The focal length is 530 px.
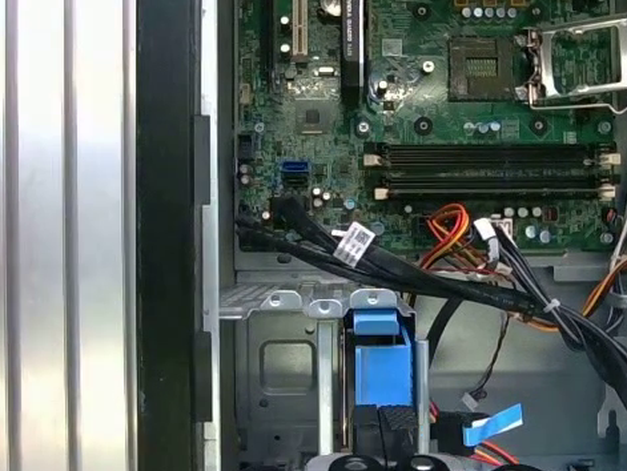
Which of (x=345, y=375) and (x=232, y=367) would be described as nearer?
(x=345, y=375)

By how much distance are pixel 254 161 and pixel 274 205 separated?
47mm

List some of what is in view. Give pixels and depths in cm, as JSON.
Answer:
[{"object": "blue-tabbed connector", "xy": [494, 422], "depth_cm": 18.6}]

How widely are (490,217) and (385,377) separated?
0.504ft

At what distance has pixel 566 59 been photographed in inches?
13.07

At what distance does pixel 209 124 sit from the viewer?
18.9 cm

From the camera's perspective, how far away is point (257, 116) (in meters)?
0.340

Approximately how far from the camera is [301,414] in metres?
0.353

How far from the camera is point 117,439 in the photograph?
0.366 m

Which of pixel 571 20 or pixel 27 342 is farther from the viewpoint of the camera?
pixel 27 342

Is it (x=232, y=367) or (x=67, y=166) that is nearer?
(x=232, y=367)

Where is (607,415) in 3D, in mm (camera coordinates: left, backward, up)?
(-167, -290, -102)

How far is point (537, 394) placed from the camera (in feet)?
1.148

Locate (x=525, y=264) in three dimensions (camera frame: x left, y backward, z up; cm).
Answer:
(-11.6, -28.3, -1.6)

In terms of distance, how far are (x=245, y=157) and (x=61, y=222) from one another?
13.8cm

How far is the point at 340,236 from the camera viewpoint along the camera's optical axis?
28.0 cm

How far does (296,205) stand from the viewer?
0.290 meters

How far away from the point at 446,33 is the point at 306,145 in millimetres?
117
